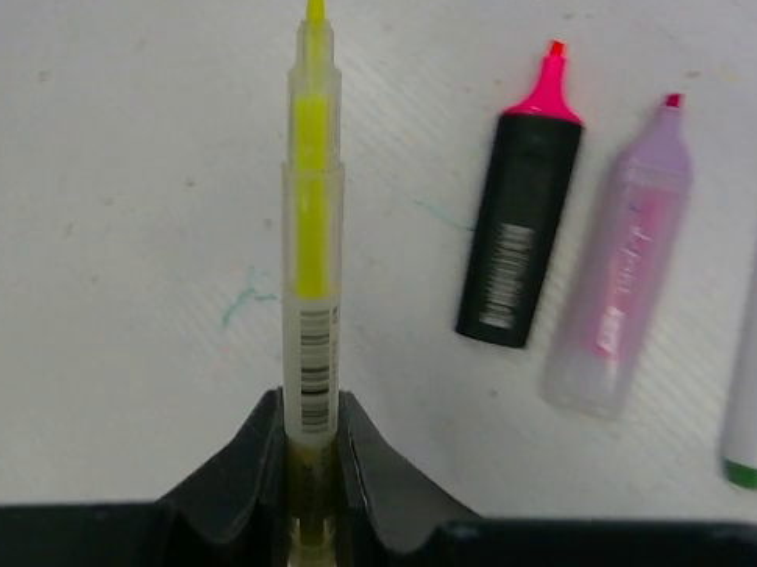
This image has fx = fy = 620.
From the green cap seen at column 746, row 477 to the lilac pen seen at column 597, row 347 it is 6 centimetres.
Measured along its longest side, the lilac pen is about 10 centimetres.
